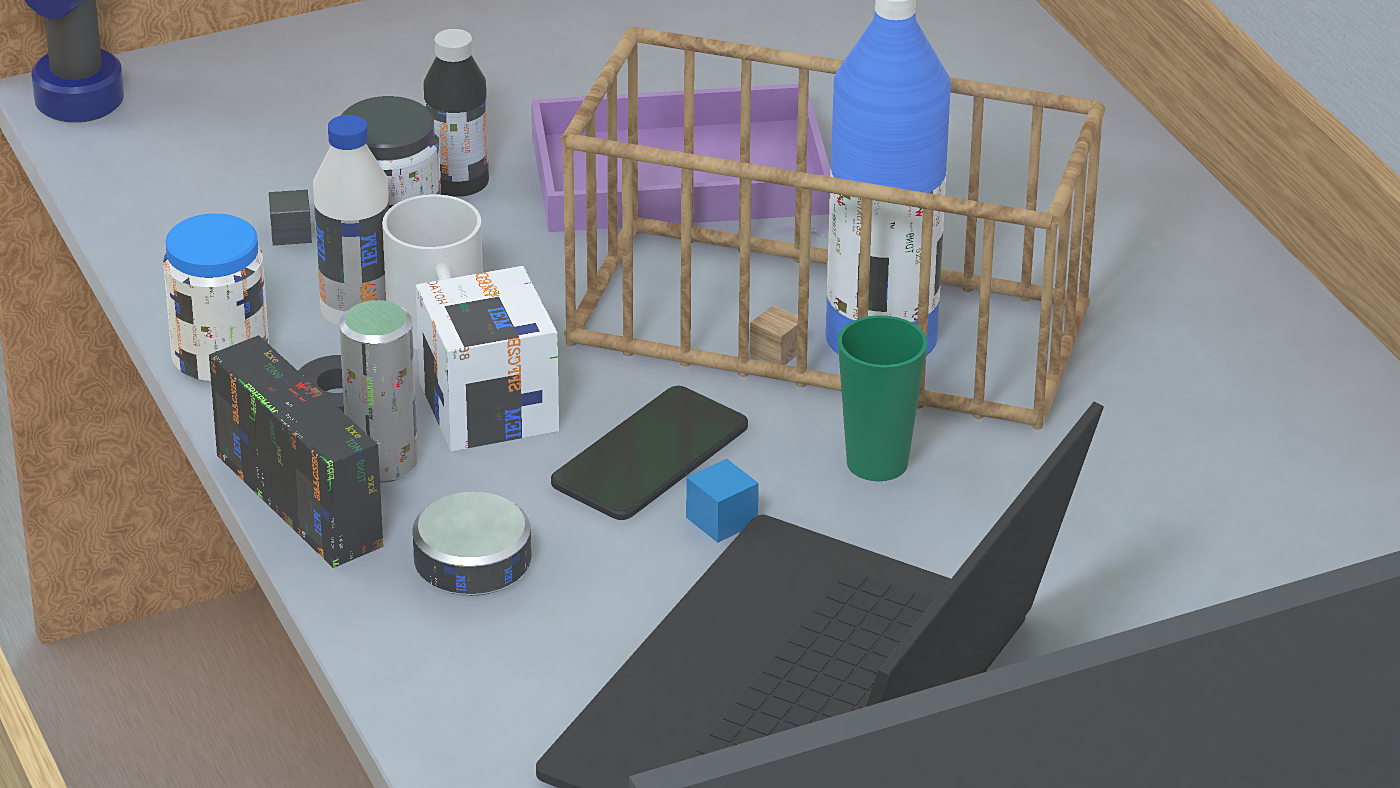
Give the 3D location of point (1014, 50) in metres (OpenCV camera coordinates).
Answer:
(0.275, -0.300, 3.438)

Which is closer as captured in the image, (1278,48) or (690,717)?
(690,717)

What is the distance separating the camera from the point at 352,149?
301.1cm

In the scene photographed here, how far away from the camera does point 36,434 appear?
3.611 meters

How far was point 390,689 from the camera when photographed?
274.1 centimetres

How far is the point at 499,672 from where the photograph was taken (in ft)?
9.044

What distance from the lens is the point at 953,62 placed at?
3421mm

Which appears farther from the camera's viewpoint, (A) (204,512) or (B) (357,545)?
(A) (204,512)

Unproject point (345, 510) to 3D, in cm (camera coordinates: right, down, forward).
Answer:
(-25.4, 8.4, 282.6)

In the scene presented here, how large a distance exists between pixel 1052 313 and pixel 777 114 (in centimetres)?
35.0

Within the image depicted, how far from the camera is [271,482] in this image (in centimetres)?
288.7

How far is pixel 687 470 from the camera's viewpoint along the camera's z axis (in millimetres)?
2937

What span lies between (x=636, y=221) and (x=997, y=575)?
0.679 meters

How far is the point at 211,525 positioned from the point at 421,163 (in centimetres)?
77.7

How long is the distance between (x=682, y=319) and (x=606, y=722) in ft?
1.439

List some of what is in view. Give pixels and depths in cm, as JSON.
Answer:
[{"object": "cup", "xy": [880, 393], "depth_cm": 288.0}, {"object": "can", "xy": [381, 382], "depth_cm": 287.3}]

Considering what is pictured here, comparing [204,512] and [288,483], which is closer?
[288,483]

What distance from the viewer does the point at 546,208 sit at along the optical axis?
320.7cm
